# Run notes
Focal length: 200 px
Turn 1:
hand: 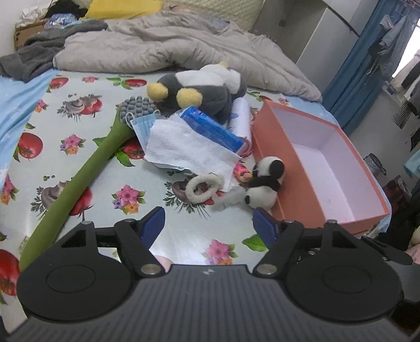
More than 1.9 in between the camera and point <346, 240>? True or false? true
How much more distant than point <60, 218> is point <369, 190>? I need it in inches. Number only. 7.1
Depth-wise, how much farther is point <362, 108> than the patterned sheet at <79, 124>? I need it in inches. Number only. 54.1
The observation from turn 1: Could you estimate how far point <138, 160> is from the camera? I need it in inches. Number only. 14.6
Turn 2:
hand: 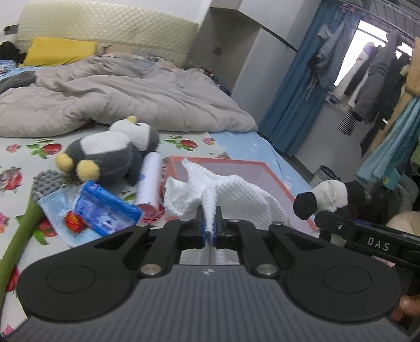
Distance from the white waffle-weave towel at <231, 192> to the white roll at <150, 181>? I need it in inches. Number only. 13.1
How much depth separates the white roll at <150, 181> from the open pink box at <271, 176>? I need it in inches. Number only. 4.5
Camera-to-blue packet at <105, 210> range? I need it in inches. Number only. 14.0
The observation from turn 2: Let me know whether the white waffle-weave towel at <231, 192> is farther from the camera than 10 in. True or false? false
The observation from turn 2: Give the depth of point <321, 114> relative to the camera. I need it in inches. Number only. 82.4
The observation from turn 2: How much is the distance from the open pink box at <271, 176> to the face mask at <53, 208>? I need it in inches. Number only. 23.0
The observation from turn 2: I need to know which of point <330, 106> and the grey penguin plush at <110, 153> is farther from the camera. point <330, 106>
